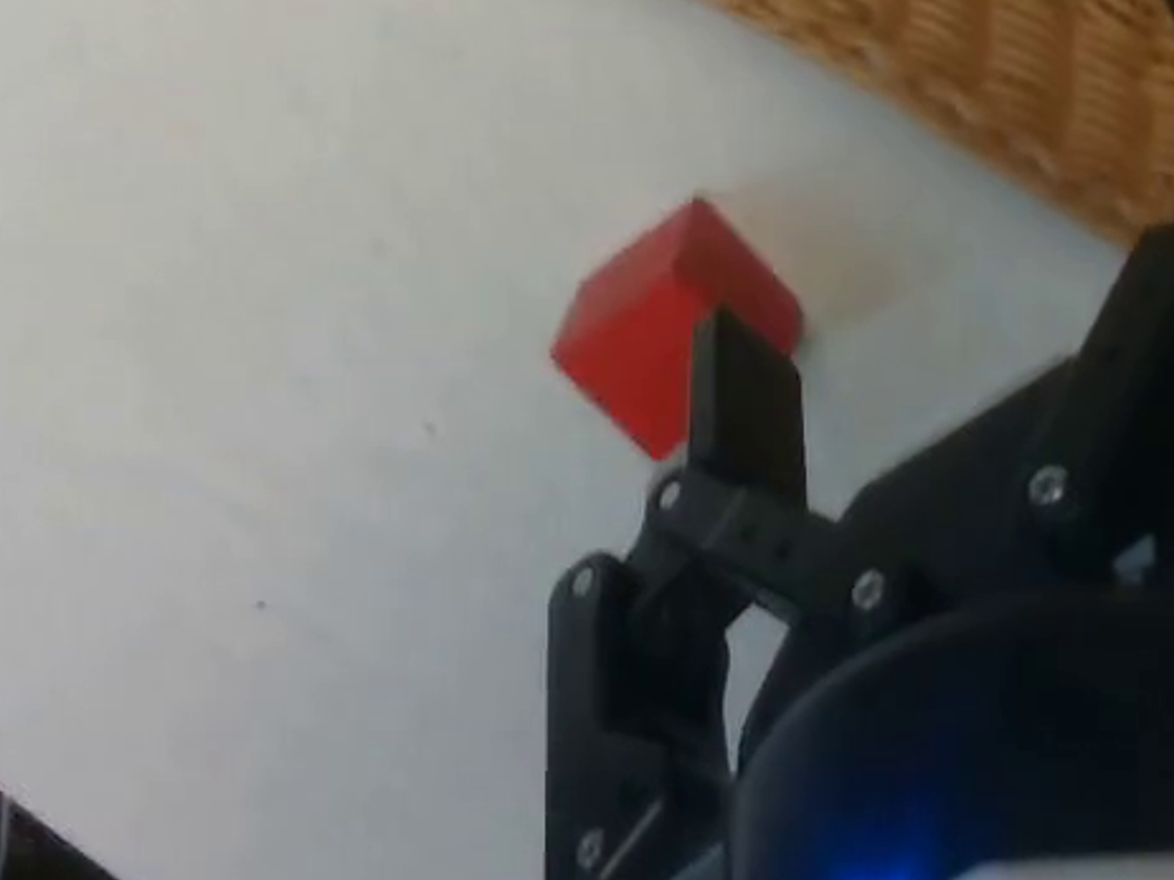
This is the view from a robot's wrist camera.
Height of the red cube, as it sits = 2 in
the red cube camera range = 17 in
